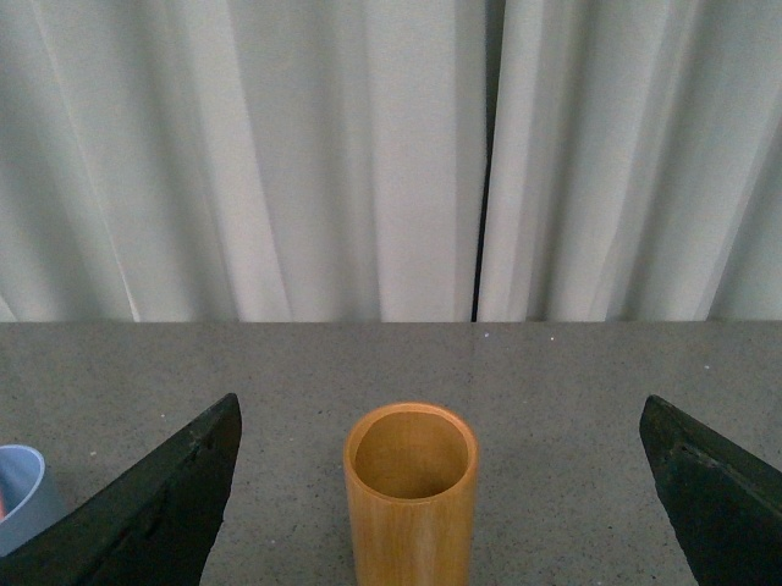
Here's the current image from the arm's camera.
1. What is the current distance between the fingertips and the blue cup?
~33.3 cm
